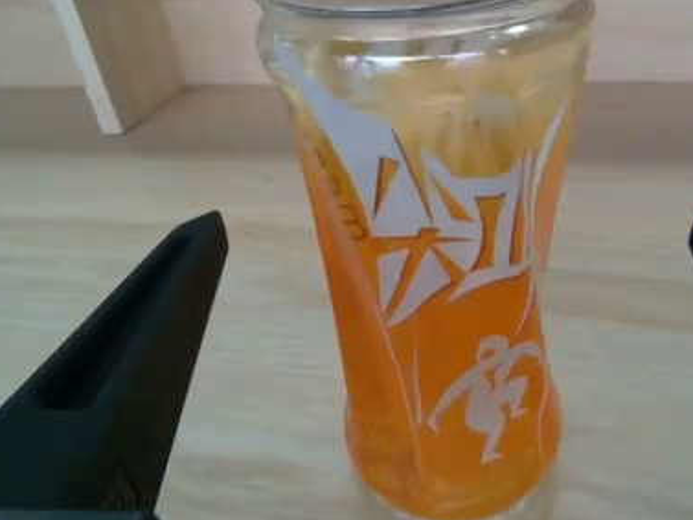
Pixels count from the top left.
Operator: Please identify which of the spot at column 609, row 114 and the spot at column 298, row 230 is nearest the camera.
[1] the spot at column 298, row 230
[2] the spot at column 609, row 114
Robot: [1] the spot at column 298, row 230
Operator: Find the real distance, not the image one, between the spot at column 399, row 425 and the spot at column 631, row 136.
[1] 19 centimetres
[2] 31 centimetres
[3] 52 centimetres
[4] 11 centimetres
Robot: [2] 31 centimetres
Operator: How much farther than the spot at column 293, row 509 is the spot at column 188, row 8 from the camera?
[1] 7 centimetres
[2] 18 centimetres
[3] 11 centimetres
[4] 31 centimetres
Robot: [4] 31 centimetres
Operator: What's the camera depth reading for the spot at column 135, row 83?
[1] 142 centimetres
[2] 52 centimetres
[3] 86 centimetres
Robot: [2] 52 centimetres
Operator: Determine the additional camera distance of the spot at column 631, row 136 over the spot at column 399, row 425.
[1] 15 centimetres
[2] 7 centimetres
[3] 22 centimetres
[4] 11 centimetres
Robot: [3] 22 centimetres
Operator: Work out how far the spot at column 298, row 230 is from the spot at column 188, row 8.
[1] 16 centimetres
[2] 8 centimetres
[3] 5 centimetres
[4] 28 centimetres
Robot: [4] 28 centimetres
